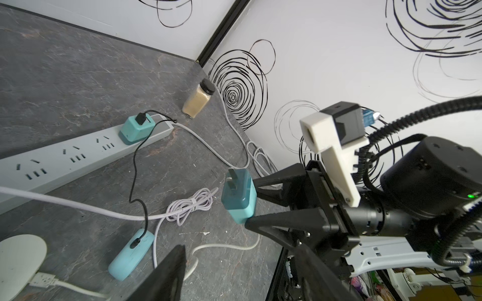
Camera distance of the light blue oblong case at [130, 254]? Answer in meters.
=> about 0.212m
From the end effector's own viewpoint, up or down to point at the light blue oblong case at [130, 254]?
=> down
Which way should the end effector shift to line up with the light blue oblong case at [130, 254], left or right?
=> left
